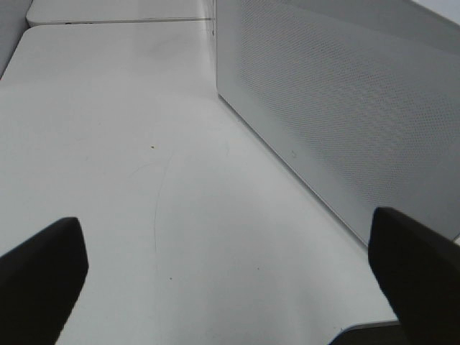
Question: Is the gap between the fingertips and the microwave at <346, 108> smaller than 11 cm? Write 1 for yes and 0 for no.
Answer: 0

